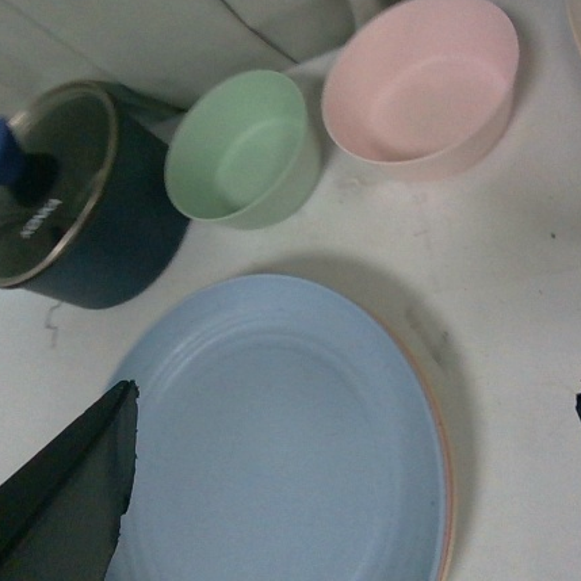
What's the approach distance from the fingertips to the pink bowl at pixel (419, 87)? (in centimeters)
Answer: 29.2 cm
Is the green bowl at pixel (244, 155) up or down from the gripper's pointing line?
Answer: down
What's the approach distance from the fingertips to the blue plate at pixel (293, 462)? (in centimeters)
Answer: 13.7 cm
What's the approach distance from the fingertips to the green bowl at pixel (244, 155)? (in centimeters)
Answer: 32.6 cm
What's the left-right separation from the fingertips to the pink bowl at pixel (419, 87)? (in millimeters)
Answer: right: 75 mm
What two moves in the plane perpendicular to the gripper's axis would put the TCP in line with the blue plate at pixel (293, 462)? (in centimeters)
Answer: left: 0.8 cm, down: 18.8 cm
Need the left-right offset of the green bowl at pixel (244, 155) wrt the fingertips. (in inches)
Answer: left: 1.8 in
